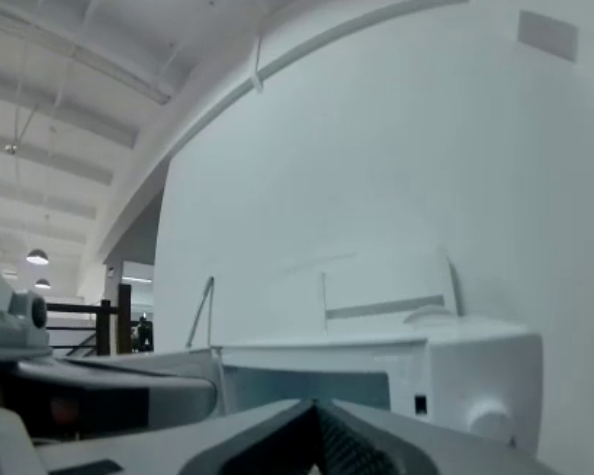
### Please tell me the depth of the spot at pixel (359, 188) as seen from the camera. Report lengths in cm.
The spot at pixel (359, 188) sits about 67 centimeters away.

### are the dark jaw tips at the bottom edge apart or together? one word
Together

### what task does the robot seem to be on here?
Probably approaching a white appliance

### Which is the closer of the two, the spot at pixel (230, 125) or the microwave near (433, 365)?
The microwave near (433, 365) is closer.

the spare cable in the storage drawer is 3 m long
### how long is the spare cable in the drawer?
3 m

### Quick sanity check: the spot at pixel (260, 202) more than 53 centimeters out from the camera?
yes

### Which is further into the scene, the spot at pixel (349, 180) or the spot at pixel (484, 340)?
The spot at pixel (349, 180) is the farther one.

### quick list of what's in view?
A white boxy appliance with a knob, a pale wall, hanging lamps, a dark railing and ceiling beams.

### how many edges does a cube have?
A cube has 12 edges.

